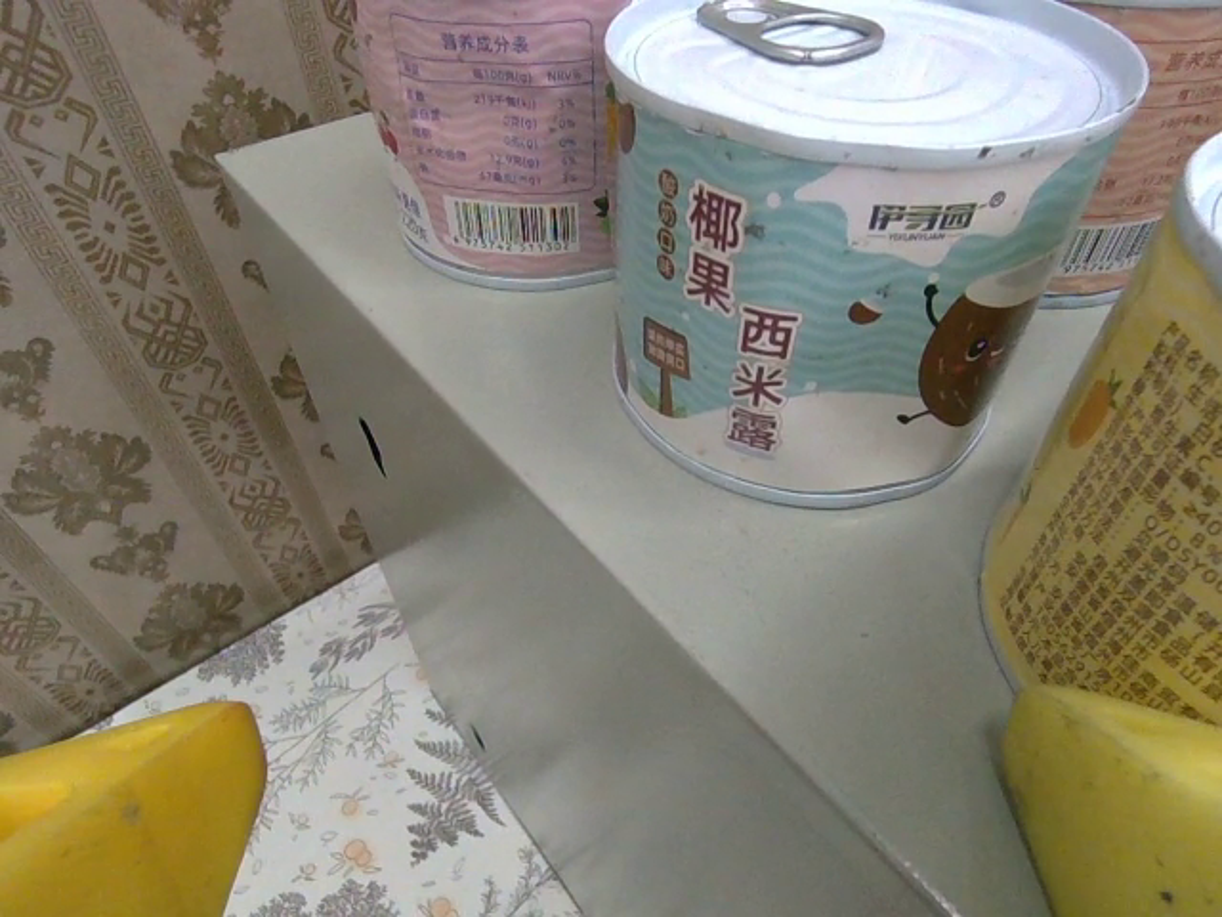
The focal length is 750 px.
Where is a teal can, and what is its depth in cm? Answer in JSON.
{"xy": [860, 287], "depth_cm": 9.7}
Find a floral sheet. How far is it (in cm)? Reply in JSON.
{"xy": [363, 822], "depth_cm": 42.2}
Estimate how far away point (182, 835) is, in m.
0.079
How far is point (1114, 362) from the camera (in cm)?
7.8
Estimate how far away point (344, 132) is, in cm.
23.1
